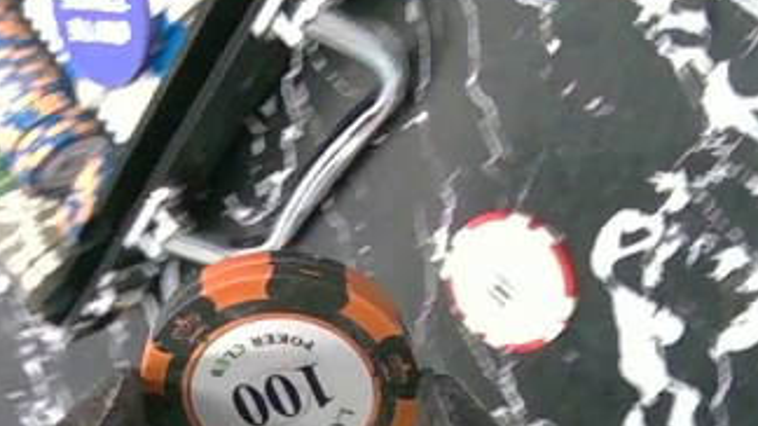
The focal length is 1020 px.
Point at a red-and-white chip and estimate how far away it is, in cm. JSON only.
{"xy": [513, 282], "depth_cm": 28.3}
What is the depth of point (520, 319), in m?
0.286
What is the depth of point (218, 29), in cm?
27.7
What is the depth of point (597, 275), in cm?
26.7
